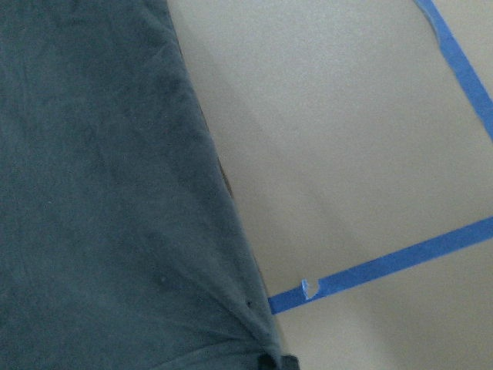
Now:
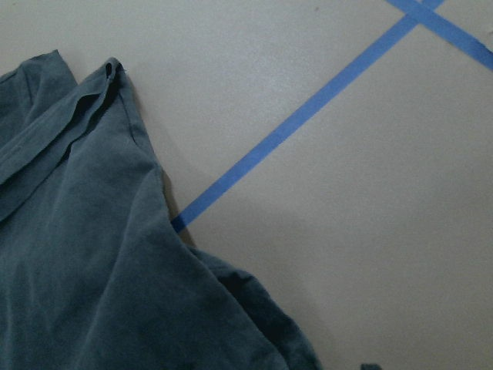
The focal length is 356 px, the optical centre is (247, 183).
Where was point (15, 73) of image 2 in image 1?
out of view
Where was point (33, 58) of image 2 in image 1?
out of view
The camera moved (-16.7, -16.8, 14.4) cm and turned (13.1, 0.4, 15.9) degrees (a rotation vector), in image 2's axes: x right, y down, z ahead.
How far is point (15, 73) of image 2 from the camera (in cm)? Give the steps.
Same point in image 1: out of view, so can't triangulate
Depth by eye ≈ 31.9 cm
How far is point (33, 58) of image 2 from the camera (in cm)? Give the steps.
Same point in image 1: out of view, so can't triangulate
Depth by eye ≈ 31.3 cm
